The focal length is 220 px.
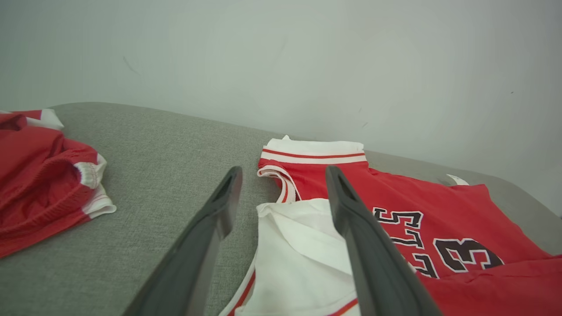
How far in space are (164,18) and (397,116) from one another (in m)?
0.569

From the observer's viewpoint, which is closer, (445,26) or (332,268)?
(332,268)

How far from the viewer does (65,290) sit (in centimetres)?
12.4

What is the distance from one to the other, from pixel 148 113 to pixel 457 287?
1.419 feet

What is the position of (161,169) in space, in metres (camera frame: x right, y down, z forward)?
(-0.124, 0.020, 0.225)

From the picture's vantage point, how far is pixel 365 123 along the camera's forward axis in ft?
1.821

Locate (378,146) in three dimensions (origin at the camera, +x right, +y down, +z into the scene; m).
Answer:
(0.274, -0.011, 0.598)

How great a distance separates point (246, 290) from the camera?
0.490ft

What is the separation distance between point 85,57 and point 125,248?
17.97 inches

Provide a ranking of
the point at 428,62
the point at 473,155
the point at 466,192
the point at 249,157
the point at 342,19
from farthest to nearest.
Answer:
the point at 473,155 > the point at 428,62 > the point at 342,19 > the point at 466,192 > the point at 249,157

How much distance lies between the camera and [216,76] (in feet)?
1.506

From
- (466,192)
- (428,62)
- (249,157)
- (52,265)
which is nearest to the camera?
(52,265)

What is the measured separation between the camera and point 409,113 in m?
0.554

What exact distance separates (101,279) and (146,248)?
3.1 centimetres

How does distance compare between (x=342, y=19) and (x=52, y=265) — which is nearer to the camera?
(x=52, y=265)

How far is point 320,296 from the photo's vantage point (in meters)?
0.142

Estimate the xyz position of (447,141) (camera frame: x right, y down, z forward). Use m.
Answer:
(0.483, -0.026, 0.611)

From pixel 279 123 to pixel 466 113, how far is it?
0.511 metres

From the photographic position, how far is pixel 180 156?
24.9 cm

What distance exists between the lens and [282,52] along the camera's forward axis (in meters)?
0.448

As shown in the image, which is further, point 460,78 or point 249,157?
point 460,78

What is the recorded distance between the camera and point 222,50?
43.5cm

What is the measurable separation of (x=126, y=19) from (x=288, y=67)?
12.58 inches
